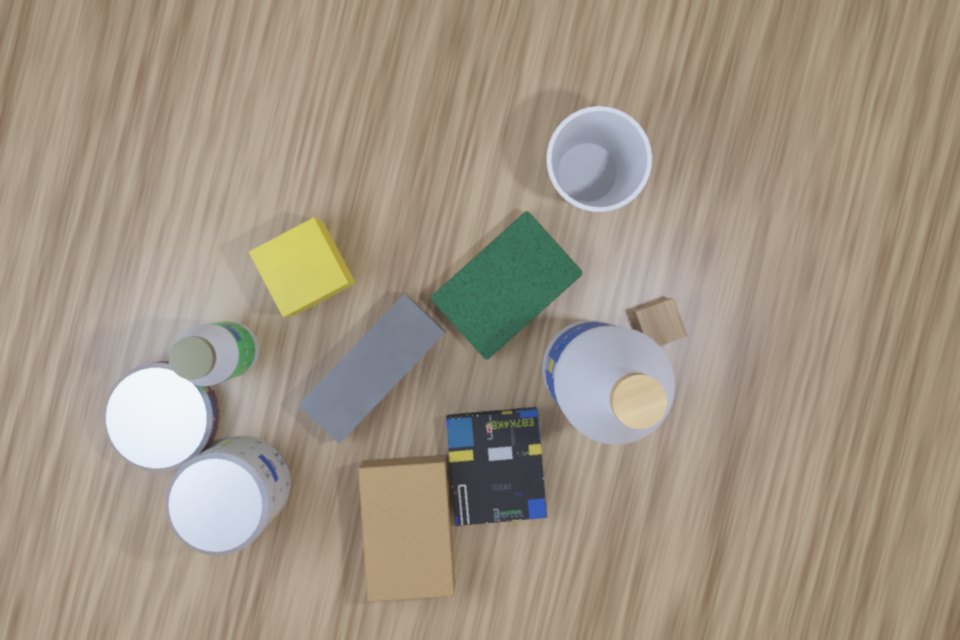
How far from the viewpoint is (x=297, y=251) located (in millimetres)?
913

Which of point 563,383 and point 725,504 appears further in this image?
point 725,504

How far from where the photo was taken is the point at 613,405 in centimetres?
67.0

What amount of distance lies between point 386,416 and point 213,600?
203 mm

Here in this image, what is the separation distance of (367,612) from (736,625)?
296mm

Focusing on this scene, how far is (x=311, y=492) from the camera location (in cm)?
97.3

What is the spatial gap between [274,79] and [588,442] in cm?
38.2

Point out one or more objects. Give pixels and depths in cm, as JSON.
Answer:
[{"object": "block", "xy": [302, 267], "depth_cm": 91.4}, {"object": "sponge", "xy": [506, 285], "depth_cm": 94.3}]

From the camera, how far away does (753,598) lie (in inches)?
38.41

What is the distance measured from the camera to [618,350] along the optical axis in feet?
2.472

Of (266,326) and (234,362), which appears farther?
(266,326)

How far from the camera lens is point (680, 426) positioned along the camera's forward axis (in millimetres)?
972

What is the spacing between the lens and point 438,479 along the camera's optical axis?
0.927m

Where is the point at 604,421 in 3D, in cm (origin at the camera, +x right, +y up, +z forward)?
(7.7, -6.3, 74.9)

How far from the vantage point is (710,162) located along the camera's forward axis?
3.175 ft

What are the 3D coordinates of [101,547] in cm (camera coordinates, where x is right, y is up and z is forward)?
(-30.3, -18.2, 97.4)

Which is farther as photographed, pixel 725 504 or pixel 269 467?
pixel 725 504

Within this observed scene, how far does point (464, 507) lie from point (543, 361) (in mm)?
130
